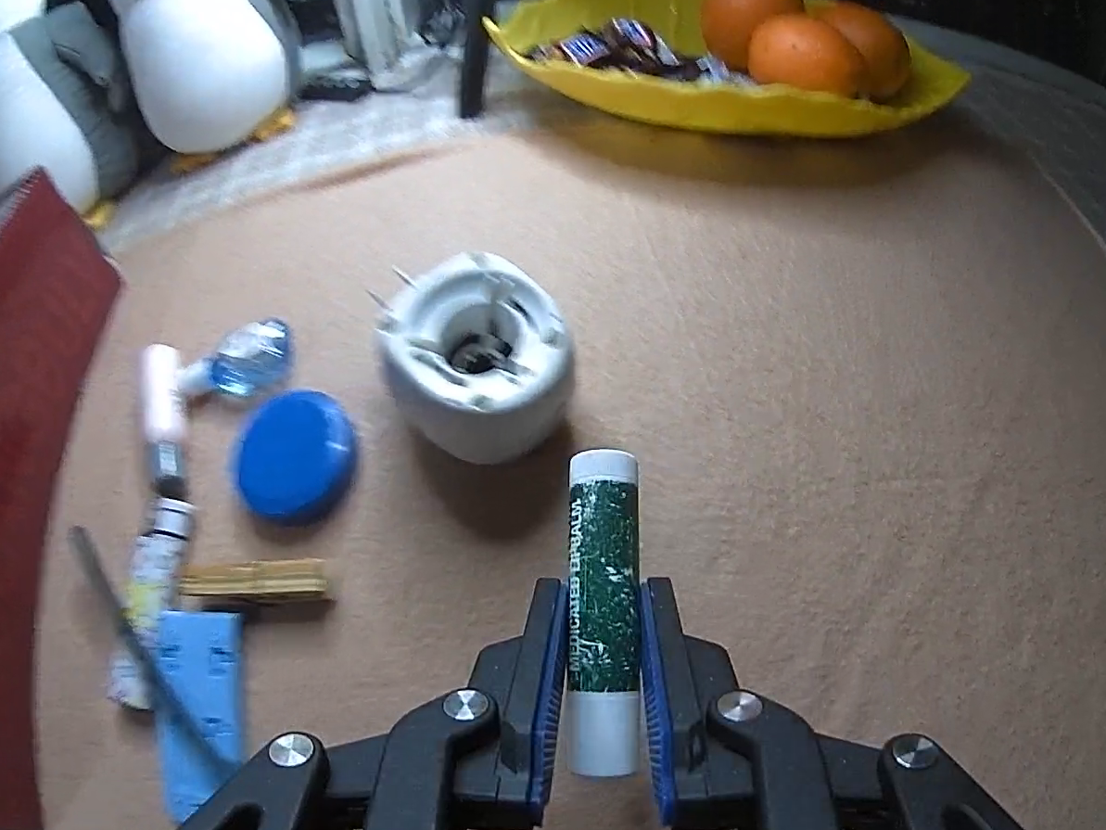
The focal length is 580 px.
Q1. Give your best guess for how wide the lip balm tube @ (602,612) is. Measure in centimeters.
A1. approximately 1.4 cm

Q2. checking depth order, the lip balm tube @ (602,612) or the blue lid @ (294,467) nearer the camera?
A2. the lip balm tube

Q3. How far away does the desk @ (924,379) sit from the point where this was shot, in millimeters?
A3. approximately 212 mm

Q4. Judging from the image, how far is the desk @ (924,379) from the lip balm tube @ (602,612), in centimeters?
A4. approximately 17.9 cm

